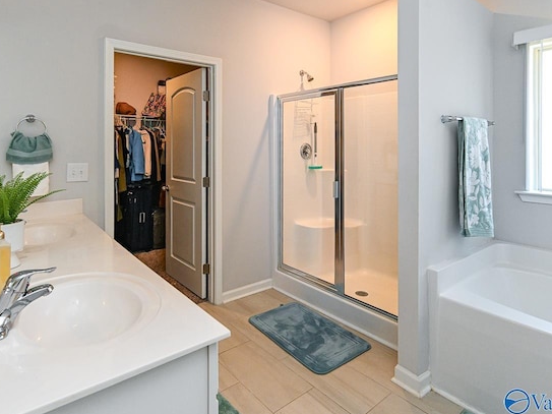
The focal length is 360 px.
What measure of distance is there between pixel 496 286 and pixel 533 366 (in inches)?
29.4

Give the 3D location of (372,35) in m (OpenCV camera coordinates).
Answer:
(0.90, -1.61, 3.35)

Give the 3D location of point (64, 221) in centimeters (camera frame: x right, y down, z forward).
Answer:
(-130, 9, 221)

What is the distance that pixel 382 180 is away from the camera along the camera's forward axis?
3.10 metres

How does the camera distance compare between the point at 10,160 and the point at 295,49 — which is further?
the point at 295,49

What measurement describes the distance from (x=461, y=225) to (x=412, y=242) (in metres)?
0.38

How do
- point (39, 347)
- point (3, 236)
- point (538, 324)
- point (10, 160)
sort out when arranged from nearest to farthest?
point (39, 347) → point (3, 236) → point (538, 324) → point (10, 160)

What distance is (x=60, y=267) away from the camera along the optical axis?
1.40m

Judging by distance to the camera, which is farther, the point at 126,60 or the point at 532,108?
the point at 126,60

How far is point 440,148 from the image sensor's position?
6.79 ft

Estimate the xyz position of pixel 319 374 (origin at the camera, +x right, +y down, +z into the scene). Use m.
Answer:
(0.26, 1.00, 2.13)

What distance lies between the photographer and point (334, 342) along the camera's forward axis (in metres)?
2.49

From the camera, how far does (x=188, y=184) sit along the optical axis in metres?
3.31

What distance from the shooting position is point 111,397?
79cm

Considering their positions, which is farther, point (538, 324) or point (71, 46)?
point (71, 46)

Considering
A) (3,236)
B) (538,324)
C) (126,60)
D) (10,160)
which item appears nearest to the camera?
(3,236)

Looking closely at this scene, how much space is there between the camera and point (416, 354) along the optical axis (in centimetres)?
198

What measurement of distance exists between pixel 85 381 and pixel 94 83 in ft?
7.19

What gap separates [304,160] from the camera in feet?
11.6

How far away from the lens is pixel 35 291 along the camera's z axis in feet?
3.16

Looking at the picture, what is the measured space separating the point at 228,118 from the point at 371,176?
1342mm

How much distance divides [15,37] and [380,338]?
2.98 meters

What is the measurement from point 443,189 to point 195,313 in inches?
66.4
